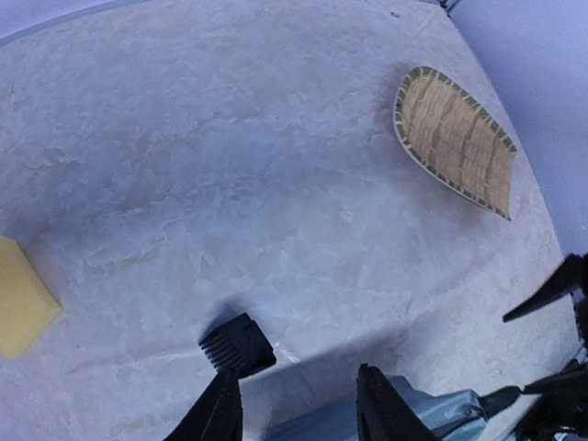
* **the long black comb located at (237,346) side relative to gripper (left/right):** left
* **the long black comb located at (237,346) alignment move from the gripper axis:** left 5 cm, then down 11 cm
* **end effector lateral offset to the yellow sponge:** left 22 cm
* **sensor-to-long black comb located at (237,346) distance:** 25 cm
